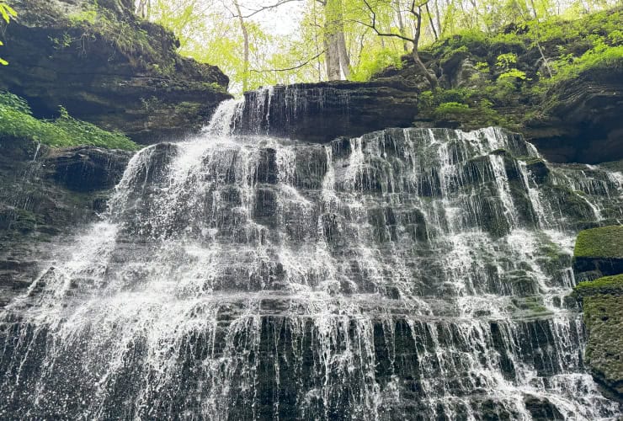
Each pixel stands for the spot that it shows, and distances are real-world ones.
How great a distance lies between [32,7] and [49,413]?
14431 millimetres

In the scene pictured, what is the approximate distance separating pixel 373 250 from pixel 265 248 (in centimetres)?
295

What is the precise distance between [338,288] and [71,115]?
1304 cm

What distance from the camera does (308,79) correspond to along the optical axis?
36844mm

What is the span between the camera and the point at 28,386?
26.4 ft

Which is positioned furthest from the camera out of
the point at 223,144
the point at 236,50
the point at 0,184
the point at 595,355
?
the point at 236,50

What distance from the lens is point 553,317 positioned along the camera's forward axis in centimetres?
867

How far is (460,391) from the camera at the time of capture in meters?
8.00

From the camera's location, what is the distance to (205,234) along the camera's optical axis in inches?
470

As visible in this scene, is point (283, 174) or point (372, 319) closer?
point (372, 319)

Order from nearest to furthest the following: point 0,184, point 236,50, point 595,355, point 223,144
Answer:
1. point 595,355
2. point 0,184
3. point 223,144
4. point 236,50

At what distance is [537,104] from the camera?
17.0 m

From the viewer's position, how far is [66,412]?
25.6ft

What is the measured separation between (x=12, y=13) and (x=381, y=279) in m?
8.79

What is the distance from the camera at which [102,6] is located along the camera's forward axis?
58.0 feet

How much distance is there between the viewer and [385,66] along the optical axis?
67.9ft

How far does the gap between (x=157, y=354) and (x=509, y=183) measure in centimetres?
1040

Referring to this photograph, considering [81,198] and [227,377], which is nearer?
[227,377]

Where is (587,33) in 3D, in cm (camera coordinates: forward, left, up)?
(1856, -1210, 778)

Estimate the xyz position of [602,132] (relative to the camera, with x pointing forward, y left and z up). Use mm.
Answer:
(14766, -10152, 2718)

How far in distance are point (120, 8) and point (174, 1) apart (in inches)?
353

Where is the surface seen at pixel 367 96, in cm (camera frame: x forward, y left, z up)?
(1689, -224, 455)

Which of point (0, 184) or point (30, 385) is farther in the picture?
point (0, 184)
